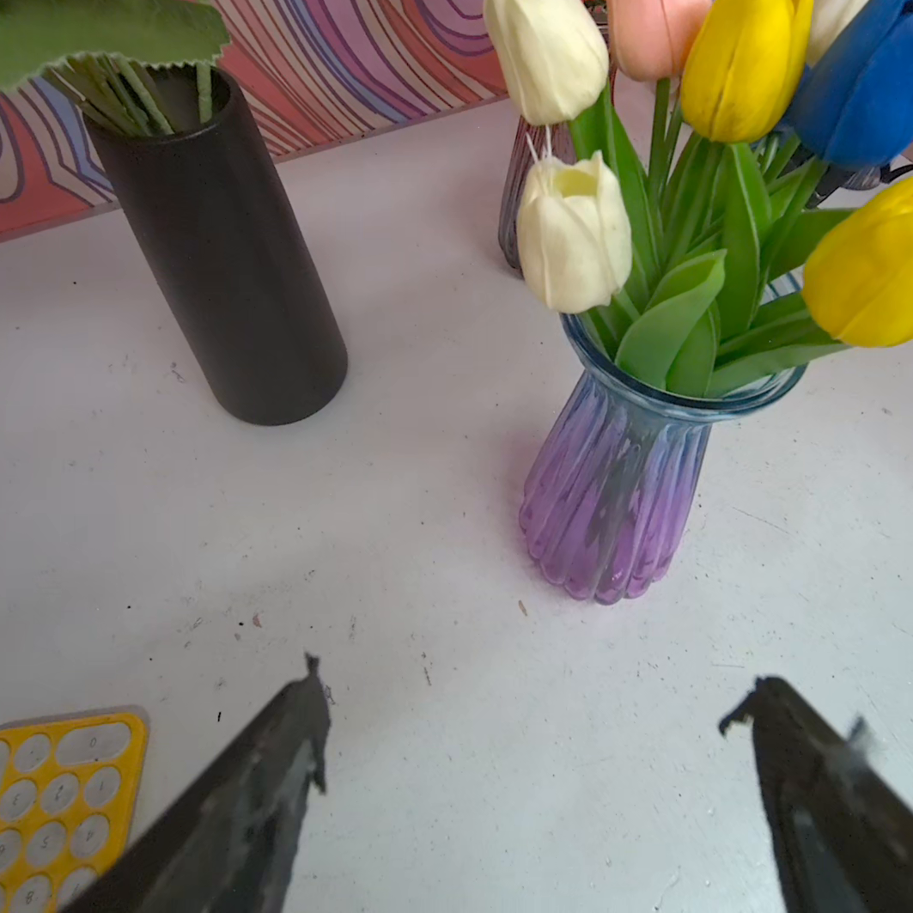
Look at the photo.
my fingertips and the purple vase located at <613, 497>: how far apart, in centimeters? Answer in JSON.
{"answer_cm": 19.7}
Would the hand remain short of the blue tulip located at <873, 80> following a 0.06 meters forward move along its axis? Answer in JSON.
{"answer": true}
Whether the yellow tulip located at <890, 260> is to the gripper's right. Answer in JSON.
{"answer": true}
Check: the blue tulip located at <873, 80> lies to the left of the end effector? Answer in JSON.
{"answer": false}
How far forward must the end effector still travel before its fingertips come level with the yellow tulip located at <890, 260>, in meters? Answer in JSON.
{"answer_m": 0.076}
